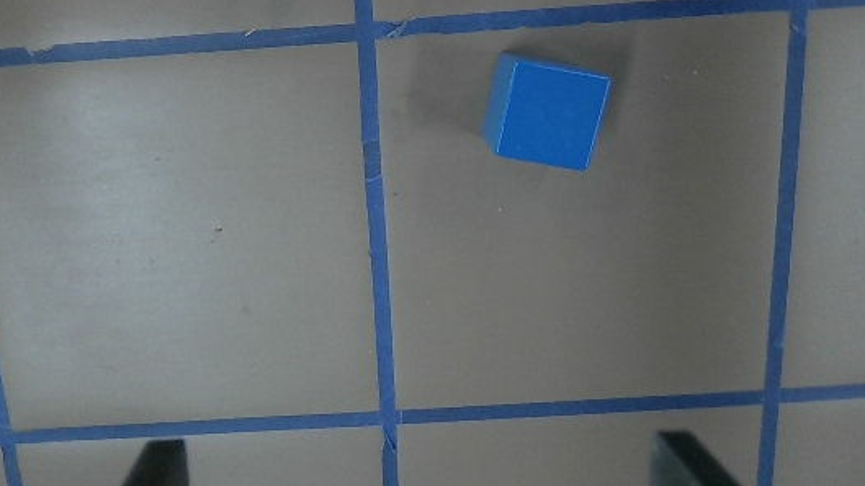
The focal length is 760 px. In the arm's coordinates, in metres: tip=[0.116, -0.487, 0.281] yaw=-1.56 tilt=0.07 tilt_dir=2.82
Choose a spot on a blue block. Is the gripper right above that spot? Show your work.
Blue block: at (545, 105)
Spot straight below the gripper: (390, 193)
Error right in the picture: about 0.077 m
Error up in the picture: about 0.053 m
Picture right, in the arm's axes = (cos(yaw), sin(yaw)) = (cos(-1.56), sin(-1.56)) = (0.011, -1.000)
Picture up, in the arm's axes = (-sin(yaw), cos(yaw)) = (1.000, 0.011)
Move = error right * picture right + error up * picture up = 0.077 * (0.011, -1.000) + 0.053 * (1.000, 0.011) = (0.054, -0.076) m
Target = tip + move = (0.116, -0.487) + (0.054, -0.076) = (0.170, -0.563) m
Distance to move = sqrt(0.054^2 + (-0.076)^2) = 0.093 m
Lined up (within 0.02 m)? 0.093 >= 0.02, so no
